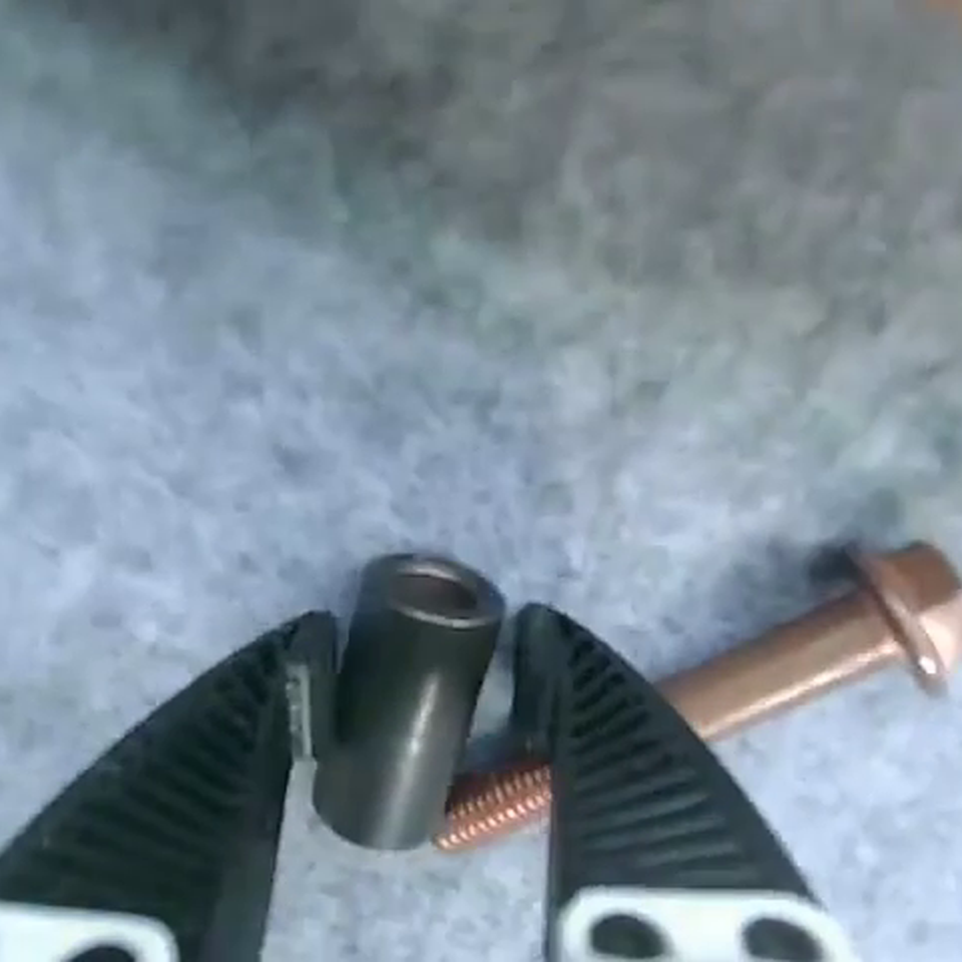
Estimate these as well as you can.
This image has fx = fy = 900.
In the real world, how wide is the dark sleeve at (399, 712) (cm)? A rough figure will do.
2
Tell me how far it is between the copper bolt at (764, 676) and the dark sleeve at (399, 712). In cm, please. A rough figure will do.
5
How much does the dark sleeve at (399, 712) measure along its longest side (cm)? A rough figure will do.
4
